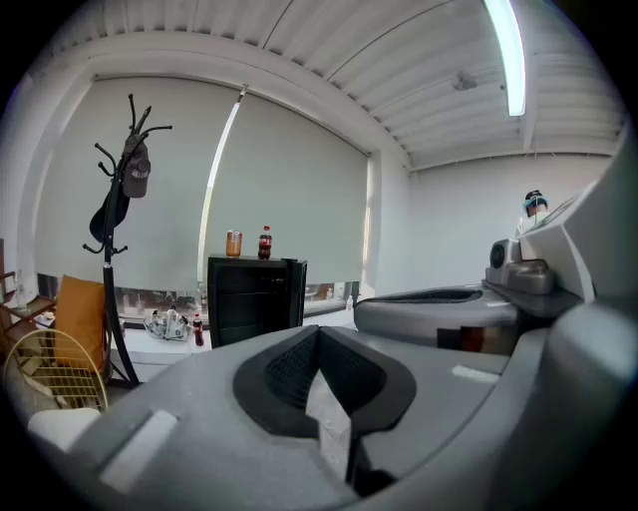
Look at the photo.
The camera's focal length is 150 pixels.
> I want to know how far the spot at pixel column 291, row 318 is from the camera. Answer in a sentence.
The spot at pixel column 291, row 318 has a depth from the camera of 0.71 meters.
> How far back from the lens is the spot at pixel column 451, row 209? Answer in a sentence.
In camera coordinates, the spot at pixel column 451, row 209 has a depth of 1.89 meters.
> Estimate the true distance between the spot at pixel column 291, row 318 and the spot at pixel column 451, row 209. Answer in a sentence.
Between the spot at pixel column 291, row 318 and the spot at pixel column 451, row 209, the distance is 2.74 meters.
> Guess how far the spot at pixel column 237, row 240 is from the lens. Answer in a sentence.
The z-distance from the camera to the spot at pixel column 237, row 240 is 0.61 meters.
> What's the camera depth reading for the spot at pixel column 309, row 188? Answer in a sentence.
The range from the camera to the spot at pixel column 309, row 188 is 1.40 meters.
